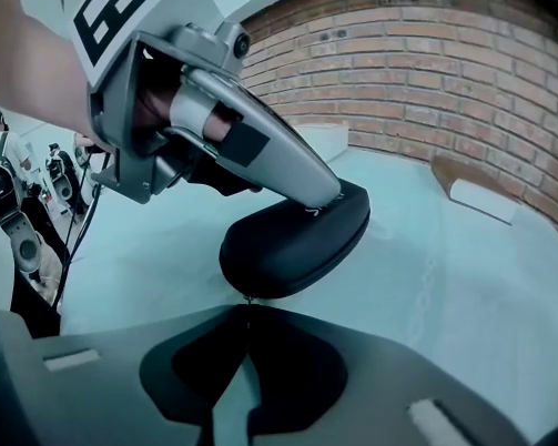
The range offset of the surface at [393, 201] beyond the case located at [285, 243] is 15.0 cm.
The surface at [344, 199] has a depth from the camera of 13.0 cm.
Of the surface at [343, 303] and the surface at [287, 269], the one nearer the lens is the surface at [287, 269].
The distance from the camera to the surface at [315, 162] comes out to 10.5 cm.
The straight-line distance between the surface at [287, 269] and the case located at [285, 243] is 1.5 cm.
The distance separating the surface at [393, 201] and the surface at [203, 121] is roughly 28.2 cm.
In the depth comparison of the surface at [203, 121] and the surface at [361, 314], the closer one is the surface at [203, 121].
